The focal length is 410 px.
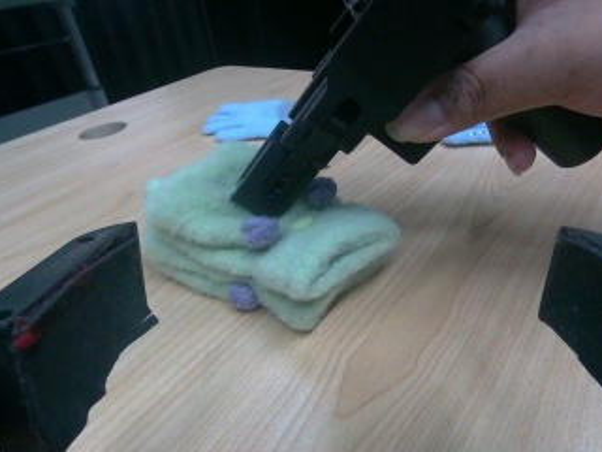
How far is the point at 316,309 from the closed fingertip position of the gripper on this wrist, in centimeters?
6.1

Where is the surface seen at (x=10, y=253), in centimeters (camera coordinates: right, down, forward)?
(-18.0, 1.7, 25.3)

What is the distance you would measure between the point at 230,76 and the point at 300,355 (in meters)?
0.497

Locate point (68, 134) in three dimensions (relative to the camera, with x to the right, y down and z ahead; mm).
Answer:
(-250, -98, 440)

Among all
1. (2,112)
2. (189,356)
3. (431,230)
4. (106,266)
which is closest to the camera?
(106,266)

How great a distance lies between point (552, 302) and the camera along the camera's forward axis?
88 millimetres

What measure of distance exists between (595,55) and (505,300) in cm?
9.8

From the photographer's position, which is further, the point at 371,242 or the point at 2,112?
the point at 2,112

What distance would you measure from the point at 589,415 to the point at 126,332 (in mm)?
140

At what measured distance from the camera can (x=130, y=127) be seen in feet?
1.423

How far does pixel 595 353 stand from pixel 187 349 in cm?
14.3

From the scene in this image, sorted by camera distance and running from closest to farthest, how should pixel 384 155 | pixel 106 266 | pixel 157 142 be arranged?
1. pixel 106 266
2. pixel 384 155
3. pixel 157 142

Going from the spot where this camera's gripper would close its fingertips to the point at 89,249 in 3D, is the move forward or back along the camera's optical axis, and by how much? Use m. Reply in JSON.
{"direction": "back", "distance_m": 0.037}

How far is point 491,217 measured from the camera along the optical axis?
222 mm

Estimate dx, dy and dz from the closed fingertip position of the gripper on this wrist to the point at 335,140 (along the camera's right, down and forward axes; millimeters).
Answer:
(1, -37, 28)

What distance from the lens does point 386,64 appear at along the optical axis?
0.125m

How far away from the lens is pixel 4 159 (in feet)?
1.313

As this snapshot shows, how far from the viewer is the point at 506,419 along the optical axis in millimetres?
131

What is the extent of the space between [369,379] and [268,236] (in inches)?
2.68

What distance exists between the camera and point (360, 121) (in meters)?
0.136

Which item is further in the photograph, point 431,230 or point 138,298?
point 431,230

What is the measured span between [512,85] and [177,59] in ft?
5.624

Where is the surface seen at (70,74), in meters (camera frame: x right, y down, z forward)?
(-0.861, -0.566, 1.524)

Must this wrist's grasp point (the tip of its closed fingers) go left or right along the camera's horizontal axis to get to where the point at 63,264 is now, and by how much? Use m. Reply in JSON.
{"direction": "left", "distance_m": 0.052}

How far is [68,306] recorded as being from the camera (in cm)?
6.6

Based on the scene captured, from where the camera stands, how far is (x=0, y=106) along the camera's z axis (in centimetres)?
146.4

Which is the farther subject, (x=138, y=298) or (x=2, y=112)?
(x=2, y=112)
